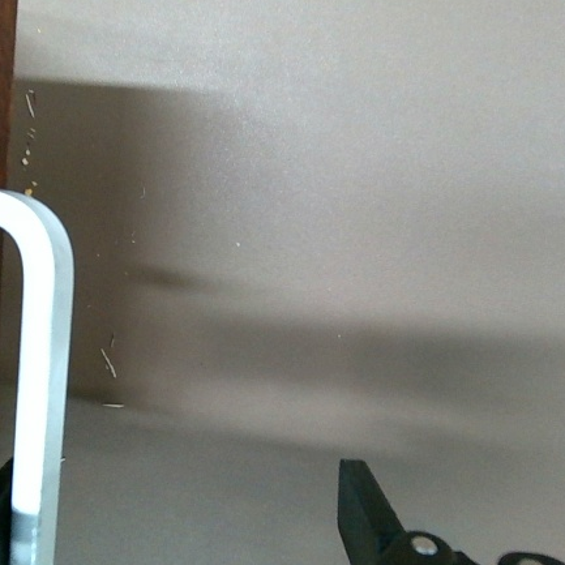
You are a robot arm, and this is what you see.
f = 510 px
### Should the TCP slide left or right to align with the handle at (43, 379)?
Left.

